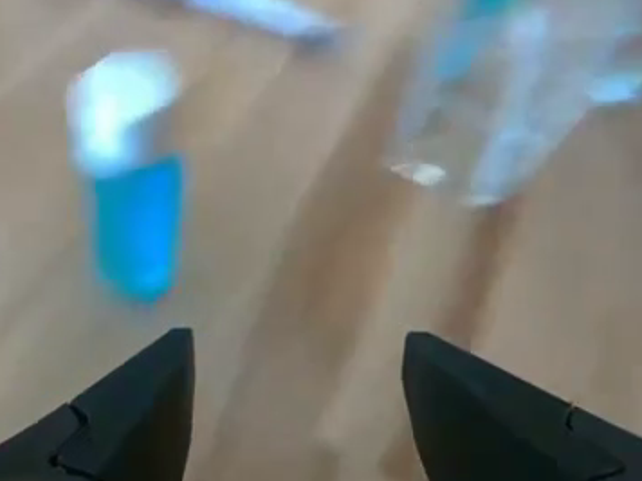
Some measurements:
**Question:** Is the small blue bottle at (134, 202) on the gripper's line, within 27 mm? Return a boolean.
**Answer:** false

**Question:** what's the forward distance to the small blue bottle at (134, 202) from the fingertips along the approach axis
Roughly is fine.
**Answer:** ~0.07 m

